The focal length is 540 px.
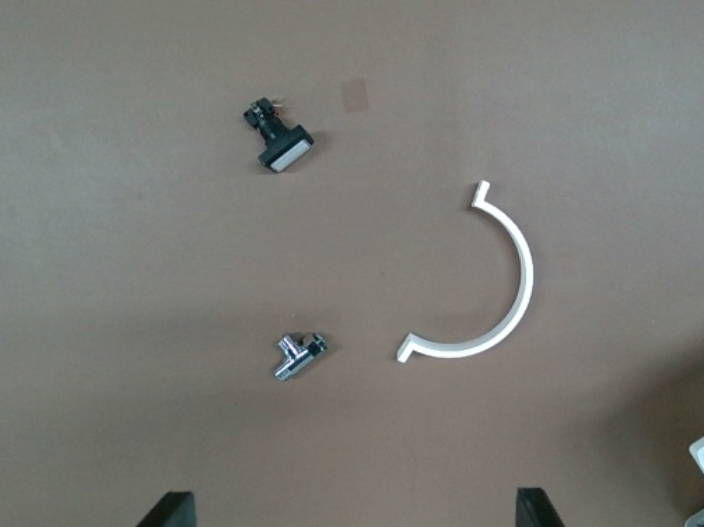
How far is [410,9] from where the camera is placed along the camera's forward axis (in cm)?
51.9

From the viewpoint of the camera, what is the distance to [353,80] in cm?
53.0

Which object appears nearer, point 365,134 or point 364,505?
point 365,134

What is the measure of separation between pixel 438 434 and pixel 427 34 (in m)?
0.40

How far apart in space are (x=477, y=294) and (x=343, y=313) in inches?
5.41

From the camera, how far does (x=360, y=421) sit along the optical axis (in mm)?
563

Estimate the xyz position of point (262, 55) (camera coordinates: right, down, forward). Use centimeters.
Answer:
(-8.4, -19.8, 53.5)

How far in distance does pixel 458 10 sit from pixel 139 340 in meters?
0.46

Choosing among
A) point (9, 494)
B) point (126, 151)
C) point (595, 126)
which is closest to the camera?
point (595, 126)

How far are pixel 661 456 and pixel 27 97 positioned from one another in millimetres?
740

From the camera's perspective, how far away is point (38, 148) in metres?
0.56

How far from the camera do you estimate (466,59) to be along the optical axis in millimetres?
519

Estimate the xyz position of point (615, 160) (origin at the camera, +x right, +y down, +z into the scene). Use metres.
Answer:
(0.257, -0.101, 0.516)

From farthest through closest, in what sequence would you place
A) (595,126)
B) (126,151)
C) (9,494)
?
(9,494), (126,151), (595,126)

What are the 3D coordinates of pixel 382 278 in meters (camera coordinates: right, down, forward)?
(0.032, 0.016, 0.546)

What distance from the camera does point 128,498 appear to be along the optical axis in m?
0.59

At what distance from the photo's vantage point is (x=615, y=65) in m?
0.51

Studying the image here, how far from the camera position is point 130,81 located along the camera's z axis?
0.55 meters

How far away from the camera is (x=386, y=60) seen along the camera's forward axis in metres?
0.53

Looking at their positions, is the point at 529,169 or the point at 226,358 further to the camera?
the point at 226,358

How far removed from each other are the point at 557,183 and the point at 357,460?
13.85 inches

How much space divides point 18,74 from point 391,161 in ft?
1.21
